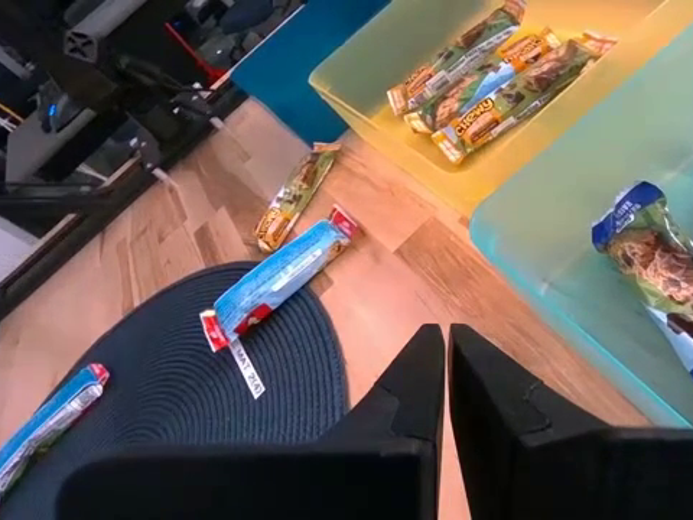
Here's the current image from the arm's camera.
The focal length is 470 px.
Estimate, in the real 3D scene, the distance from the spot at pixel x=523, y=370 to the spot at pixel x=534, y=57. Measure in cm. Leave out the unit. 32.8
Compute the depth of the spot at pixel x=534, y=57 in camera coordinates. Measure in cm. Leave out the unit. 33.2
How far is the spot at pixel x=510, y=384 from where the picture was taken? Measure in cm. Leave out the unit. 6.9
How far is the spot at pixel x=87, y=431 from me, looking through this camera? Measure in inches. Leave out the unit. 16.1
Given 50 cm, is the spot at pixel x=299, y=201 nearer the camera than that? Yes
